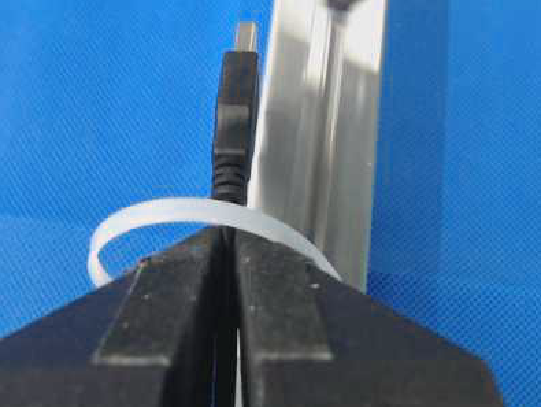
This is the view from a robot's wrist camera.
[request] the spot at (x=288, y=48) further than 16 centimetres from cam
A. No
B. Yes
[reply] B
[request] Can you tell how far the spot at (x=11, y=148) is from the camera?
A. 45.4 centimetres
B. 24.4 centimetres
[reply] B
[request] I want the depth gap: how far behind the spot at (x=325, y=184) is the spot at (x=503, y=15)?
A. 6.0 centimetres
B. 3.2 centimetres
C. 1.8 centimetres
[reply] A
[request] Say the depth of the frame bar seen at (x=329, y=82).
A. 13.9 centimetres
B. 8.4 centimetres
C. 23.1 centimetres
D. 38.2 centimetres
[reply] C
